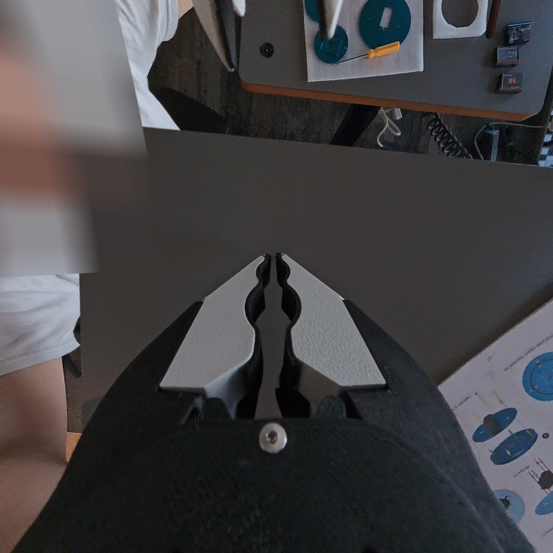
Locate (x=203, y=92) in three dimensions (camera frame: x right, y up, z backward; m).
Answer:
(-0.400, 1.007, -1.266)

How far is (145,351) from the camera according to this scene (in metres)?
0.07

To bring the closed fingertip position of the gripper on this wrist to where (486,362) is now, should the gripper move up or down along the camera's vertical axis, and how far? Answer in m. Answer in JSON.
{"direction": "down", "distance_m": 0.077}

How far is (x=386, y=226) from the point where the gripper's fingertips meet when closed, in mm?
82

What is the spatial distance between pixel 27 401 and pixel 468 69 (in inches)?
77.23

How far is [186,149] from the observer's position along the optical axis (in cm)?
15.5

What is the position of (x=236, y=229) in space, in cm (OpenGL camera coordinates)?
(-2.8, 3.3, -16.2)

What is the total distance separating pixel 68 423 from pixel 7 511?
61.5 cm

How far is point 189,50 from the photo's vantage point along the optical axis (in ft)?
4.06

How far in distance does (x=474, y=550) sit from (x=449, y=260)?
0.550 feet

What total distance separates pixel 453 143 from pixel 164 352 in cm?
91.3

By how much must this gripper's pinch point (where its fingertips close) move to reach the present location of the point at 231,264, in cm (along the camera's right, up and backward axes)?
(-3.0, -0.5, -1.1)

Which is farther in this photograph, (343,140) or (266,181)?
(343,140)

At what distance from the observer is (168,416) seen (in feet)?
0.19

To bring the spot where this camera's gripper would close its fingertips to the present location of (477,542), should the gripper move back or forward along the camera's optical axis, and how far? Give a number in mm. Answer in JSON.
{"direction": "back", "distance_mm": 116}

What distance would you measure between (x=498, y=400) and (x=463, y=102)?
720 mm

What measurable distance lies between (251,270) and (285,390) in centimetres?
11.2

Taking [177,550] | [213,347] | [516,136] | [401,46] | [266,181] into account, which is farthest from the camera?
[516,136]

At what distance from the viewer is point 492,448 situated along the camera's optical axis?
0.18 metres

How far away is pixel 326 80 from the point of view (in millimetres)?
563

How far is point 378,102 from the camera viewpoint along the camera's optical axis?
585mm

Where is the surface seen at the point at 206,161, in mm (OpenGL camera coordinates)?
(-48, 78, -156)

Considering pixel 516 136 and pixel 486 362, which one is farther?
pixel 516 136

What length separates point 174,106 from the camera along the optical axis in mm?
556

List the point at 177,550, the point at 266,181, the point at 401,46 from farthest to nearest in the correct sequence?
the point at 401,46, the point at 266,181, the point at 177,550

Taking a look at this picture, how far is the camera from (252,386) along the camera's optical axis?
75 millimetres

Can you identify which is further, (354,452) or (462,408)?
(462,408)
